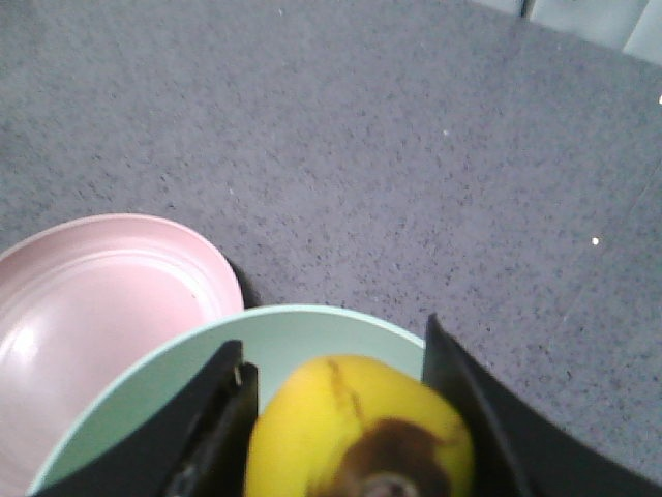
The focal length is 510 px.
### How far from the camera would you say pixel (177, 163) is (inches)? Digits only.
16.8

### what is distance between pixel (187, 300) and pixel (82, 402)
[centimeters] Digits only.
8.5

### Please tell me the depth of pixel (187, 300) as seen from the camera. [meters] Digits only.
0.345

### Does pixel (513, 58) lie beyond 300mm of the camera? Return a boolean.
True

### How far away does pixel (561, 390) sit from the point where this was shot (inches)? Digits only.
12.1

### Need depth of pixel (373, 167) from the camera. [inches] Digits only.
16.4

